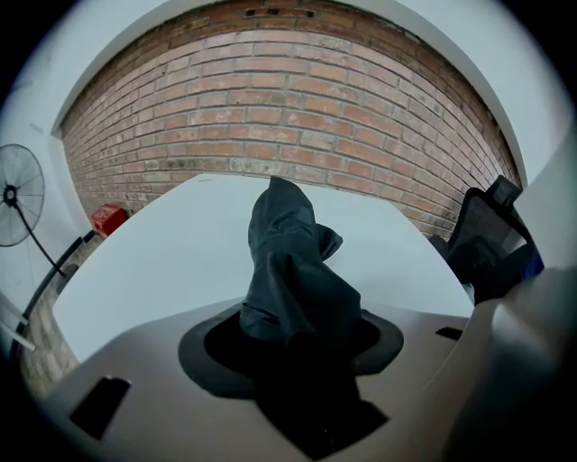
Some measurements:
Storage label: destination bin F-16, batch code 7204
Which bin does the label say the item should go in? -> The item should go in bin F-16.
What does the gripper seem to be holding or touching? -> It seems to be holding a dark, crumpled item that looks like cloth.
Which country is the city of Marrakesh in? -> Morocco
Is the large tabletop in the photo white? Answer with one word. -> Yes
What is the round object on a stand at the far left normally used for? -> It is a fan, normally used to move air and cool people or a room.
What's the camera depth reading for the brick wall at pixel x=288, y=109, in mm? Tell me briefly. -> 339 mm from the camera.
